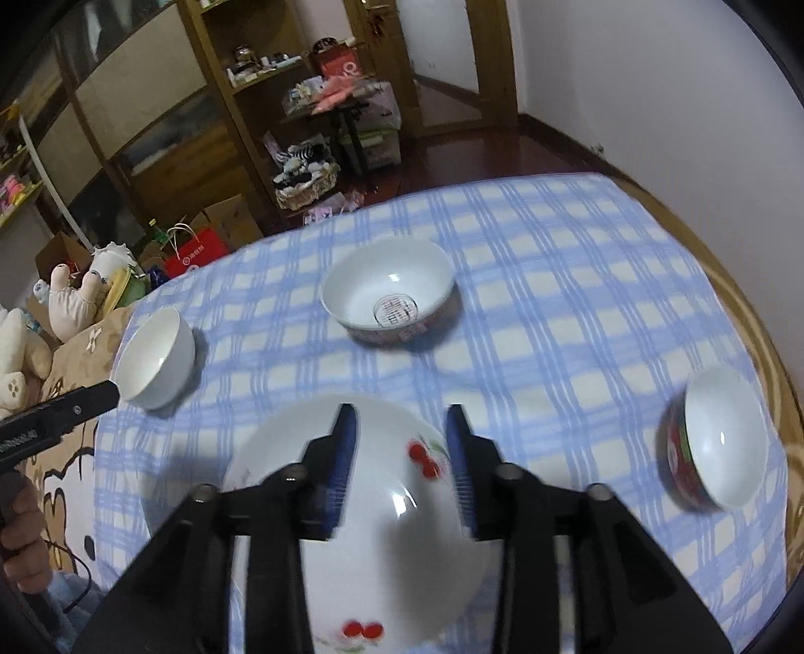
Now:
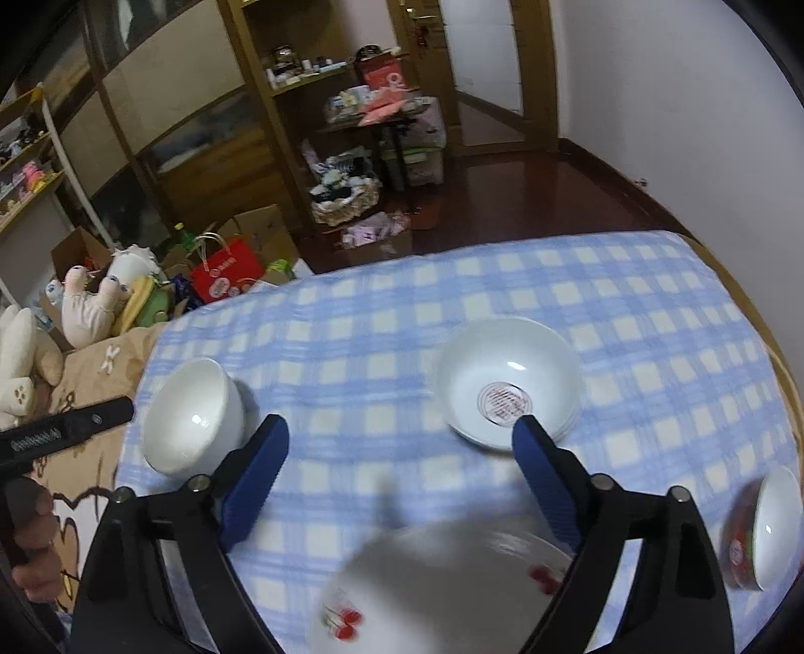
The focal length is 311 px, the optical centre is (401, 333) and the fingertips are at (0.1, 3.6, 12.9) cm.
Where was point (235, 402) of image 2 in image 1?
[187, 340]
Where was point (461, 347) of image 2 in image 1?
[351, 268]
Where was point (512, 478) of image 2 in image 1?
[397, 367]
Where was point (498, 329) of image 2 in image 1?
[384, 250]
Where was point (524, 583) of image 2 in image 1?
[404, 464]
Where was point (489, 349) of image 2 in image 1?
[378, 267]
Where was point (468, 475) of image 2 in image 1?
[356, 365]
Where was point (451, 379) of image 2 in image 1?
[347, 292]
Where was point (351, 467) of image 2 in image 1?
[266, 370]
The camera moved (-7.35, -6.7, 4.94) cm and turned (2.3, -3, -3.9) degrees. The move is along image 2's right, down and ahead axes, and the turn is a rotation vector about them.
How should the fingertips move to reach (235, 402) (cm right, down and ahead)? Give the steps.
Same point in image 1: (187, 340)
Lens distortion: too large to triangulate
Depth ≈ 26.0 cm
Right of the camera ≈ -15.8 cm
Down from the camera ≈ 6.5 cm
From the fingertips = (right, down, depth) - fingertips = (-15.8, 6.5, 26.0) - (0.1, 3.6, 12.9) = (-15.9, 2.9, 13.1) cm
Between the fingers? no
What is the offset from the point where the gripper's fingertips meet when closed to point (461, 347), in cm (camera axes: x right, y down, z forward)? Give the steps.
Same point in image 1: (351, 268)
Lens distortion: small
Without the rotation = (351, 268) rotated by (-2.3, 3, 3.9) degrees = (372, 279)
Shift in x = 372 - 461 = -89 px
Pixels from centre = 372 - 401 = -29 px
Depth = (focal length · move right - pixels from centre · move ahead) / shift = (311 · (-7.35) - (-29) · 4.94) / (-89) = (-2285.85 - (-143.26)) / (-89) = -2142.59 / (-89) = 24.1 cm
Right of the camera = (x - centre x) · depth / focal length = (461 - 401) · 24.1 / 311 = 4.6 cm
Down from the camera = (y - centre y) · depth / focal length = (347 - 333) · 24.1 / 311 = 1.1 cm
From the fingertips = (right, down, depth) - fingertips = (4.6, 1.1, 24.1) - (0.1, 3.6, 12.9) = (4.5, -2.5, 11.2) cm
Between the fingers? no
